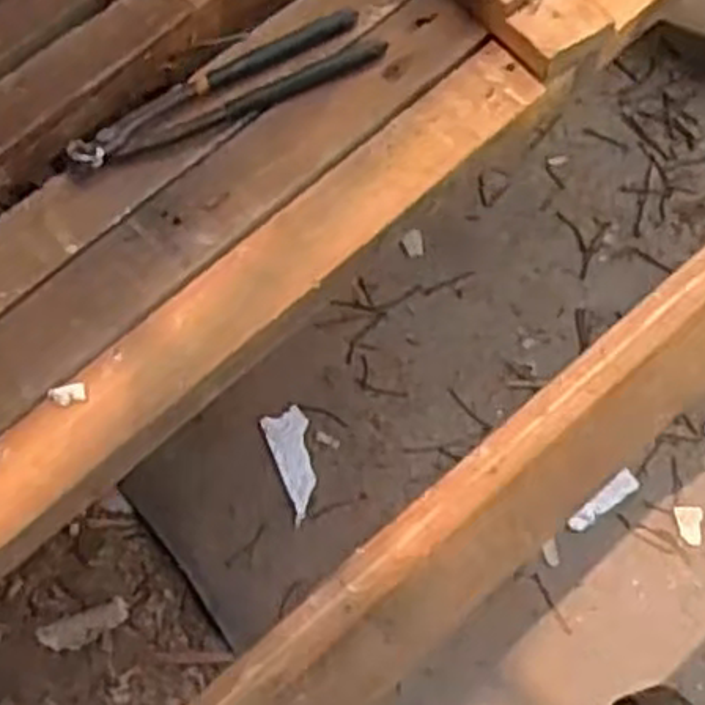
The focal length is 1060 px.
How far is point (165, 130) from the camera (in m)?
0.711
